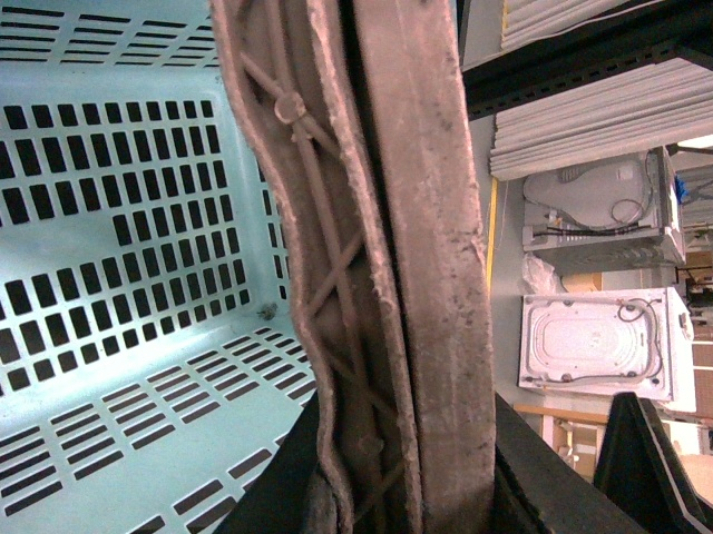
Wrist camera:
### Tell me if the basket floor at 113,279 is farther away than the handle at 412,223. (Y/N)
Y

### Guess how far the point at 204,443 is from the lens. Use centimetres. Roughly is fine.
25 cm

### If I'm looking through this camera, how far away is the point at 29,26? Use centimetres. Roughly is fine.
21 cm

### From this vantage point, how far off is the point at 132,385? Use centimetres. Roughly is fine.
30 cm

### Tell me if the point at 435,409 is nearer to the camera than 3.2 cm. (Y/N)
N

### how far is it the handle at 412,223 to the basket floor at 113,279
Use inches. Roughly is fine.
12 in

